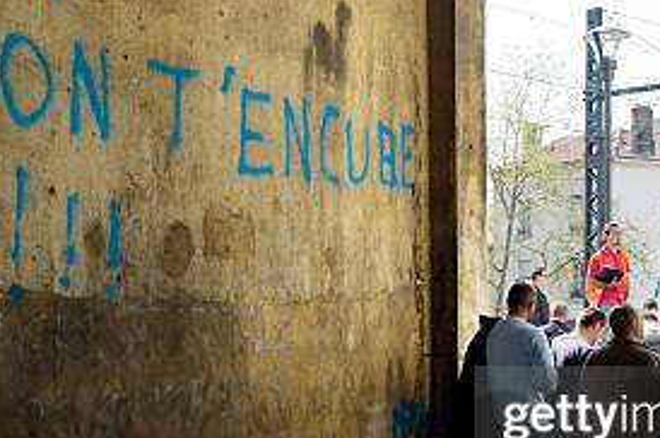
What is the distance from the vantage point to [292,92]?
24.8ft

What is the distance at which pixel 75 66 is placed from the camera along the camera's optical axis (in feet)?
18.9

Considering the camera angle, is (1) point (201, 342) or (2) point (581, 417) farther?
(2) point (581, 417)

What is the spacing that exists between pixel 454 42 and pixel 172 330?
384 cm

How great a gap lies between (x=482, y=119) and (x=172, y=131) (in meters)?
3.91

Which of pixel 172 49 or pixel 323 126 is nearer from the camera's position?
pixel 172 49

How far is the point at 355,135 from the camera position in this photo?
834 centimetres

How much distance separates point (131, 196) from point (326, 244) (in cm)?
206

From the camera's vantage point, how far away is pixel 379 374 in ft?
28.1

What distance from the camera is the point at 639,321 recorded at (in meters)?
8.18

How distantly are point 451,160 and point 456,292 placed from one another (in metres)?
0.97

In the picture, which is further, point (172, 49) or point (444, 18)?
point (444, 18)

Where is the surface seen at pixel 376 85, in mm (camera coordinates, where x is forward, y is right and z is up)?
(8609, 318, 902)

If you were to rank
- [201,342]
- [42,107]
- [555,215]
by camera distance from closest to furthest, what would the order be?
1. [42,107]
2. [201,342]
3. [555,215]

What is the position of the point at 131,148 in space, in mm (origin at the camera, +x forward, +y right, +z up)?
(6117, -955, 340)

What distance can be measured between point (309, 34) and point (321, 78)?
284 millimetres

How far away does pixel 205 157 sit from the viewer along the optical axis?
6696mm

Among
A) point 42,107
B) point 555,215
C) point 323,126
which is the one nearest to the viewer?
point 42,107

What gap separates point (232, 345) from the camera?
6888mm

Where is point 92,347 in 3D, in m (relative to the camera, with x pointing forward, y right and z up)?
(5.83, -1.09, -0.59)

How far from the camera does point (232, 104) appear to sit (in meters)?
6.96

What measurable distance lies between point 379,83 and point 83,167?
3.26 m

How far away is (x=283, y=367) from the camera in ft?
24.3
